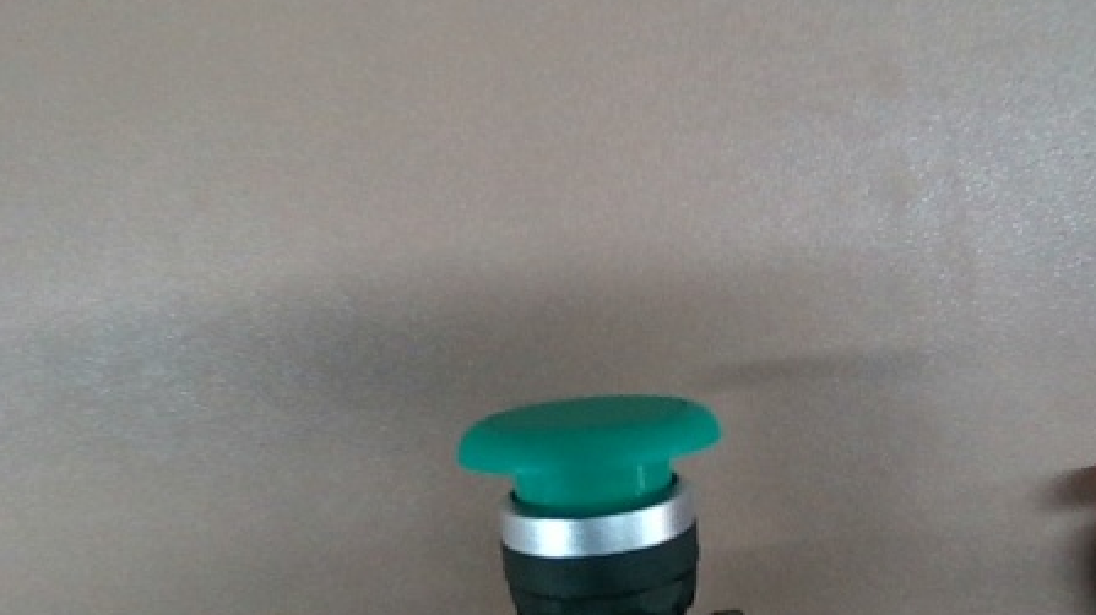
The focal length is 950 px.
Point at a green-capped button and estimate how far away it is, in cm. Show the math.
Location: (579, 456)
Edge pixels: (475, 470), (716, 440)
Apparent span = sqrt((716 - 475)**2 + (470 - 440)**2) = 243 px
Actual span ~ 3.5 cm
Depth = focal length * actual span / apparent span = 950 * 3.5 / 243 = 13.7 cm
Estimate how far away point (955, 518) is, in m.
0.190
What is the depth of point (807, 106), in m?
0.180
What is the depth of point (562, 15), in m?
0.180
